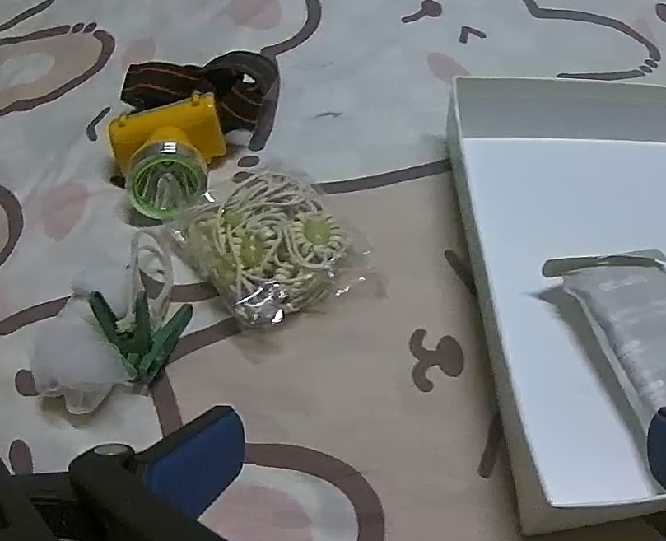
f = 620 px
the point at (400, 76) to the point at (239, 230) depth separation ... 122 mm
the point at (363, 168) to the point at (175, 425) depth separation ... 109 mm
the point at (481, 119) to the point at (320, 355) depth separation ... 84 mm
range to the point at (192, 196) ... 364 mm
